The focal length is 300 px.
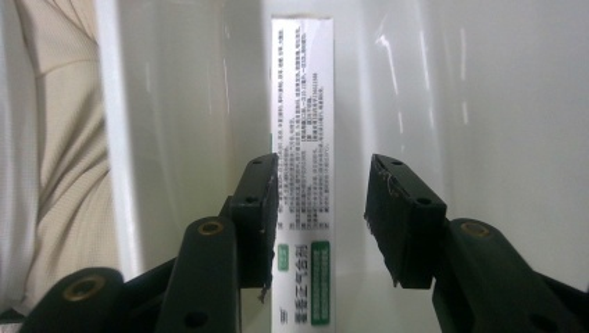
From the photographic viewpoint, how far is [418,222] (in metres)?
0.074

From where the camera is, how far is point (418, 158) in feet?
0.760

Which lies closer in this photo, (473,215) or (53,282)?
(473,215)

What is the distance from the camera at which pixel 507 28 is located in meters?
0.228

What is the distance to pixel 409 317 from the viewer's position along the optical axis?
0.225m

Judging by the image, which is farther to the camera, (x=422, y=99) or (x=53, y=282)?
(x=53, y=282)

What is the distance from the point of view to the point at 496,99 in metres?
0.228

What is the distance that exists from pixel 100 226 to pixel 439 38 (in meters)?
0.322

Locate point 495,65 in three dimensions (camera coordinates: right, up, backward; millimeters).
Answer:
(153, 76, -228)

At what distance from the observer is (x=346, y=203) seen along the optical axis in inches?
9.07

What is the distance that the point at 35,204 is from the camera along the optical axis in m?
0.249

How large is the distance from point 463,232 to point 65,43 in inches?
13.24

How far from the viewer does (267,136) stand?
231 mm

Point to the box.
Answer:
(302, 125)

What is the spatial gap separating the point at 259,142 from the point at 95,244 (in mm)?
174

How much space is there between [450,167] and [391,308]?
116mm

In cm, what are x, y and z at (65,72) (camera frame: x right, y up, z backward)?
(-19.8, 8.1, -26.0)

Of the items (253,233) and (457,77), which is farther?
(457,77)
